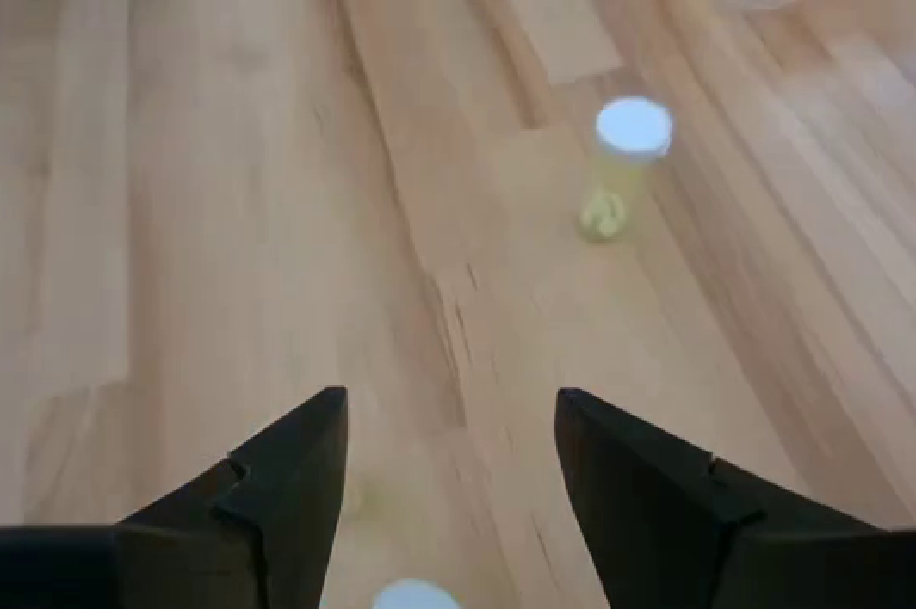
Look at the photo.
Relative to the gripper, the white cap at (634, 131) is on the right.
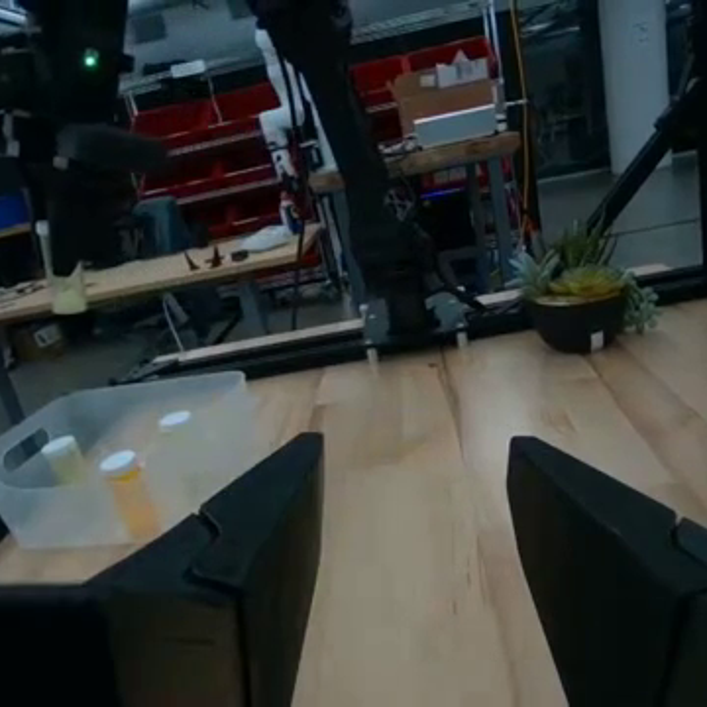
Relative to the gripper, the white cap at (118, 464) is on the left.
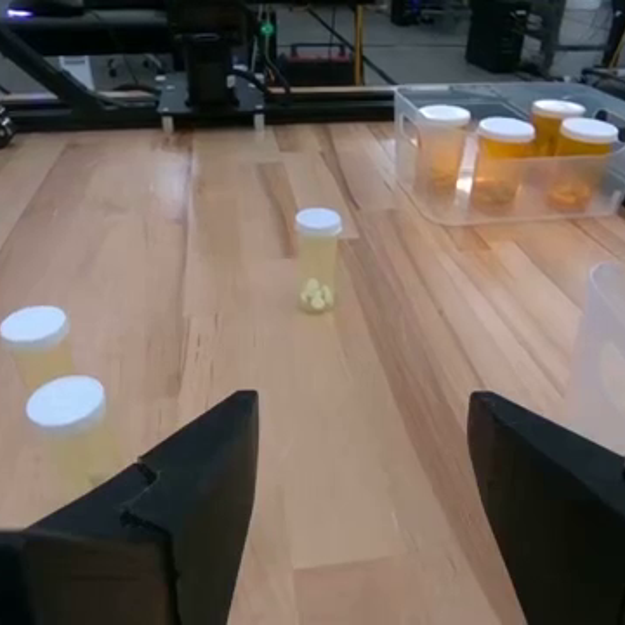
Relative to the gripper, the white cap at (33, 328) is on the left.
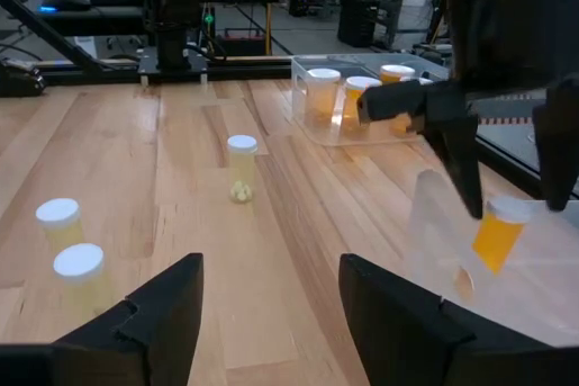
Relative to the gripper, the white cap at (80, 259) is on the left.
